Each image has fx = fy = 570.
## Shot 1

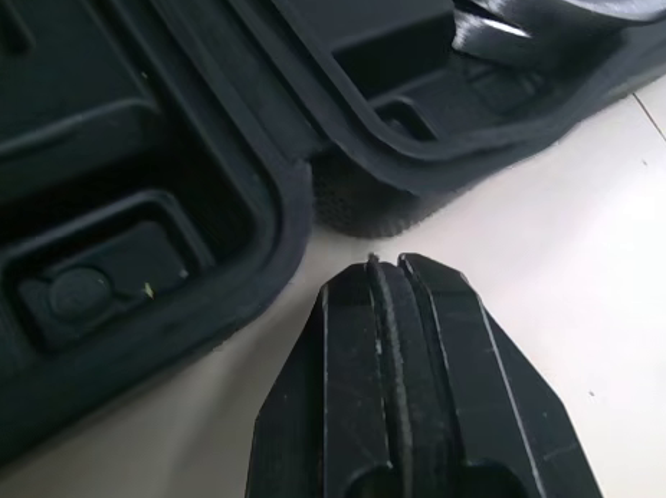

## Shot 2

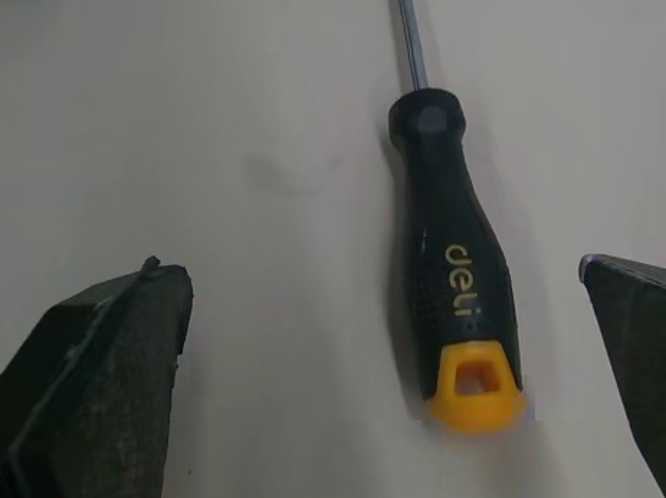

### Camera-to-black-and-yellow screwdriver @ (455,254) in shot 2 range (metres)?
0.120

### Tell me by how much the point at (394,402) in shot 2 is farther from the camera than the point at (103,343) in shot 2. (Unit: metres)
0.062

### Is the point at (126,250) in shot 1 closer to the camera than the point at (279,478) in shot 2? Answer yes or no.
Yes

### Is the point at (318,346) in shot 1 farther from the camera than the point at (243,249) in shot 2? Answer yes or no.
No

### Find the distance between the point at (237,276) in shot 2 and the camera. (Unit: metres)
0.142

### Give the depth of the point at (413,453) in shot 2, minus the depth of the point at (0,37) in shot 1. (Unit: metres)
0.040

